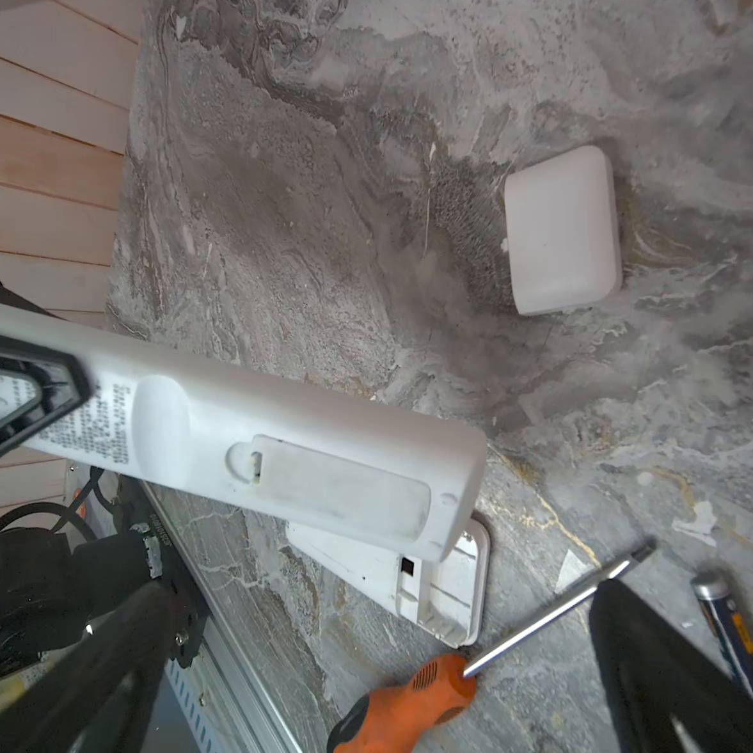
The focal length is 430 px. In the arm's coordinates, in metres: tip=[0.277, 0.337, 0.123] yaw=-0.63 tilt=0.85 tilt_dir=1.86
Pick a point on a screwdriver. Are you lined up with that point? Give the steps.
Screwdriver: at (393, 714)
Where the gripper would land if lowered straight down: (550, 495)
Gap right in the picture ≈ -0.066 m
Gap up in the picture ≈ -0.105 m
Picture right, in the arm's axes = (cos(yaw), sin(yaw)) = (cos(-0.63), sin(-0.63)) = (0.808, -0.589)
Picture up, in the arm's axes = (-sin(yaw), cos(yaw)) = (0.589, 0.808)
Move = gap right × picture right + gap up × picture up = -0.066 × (0.808, -0.589) + (-0.105) × (0.589, 0.808) = (-0.115, -0.046) m
Target = tip + move = (0.277, 0.337) + (-0.115, -0.046) = (0.162, 0.291) m
Length of the move = √((-0.115)² + (-0.046)²) = 0.124 m
Lined up (within 0.02 m)? 0.124 ≥ 0.02, so no
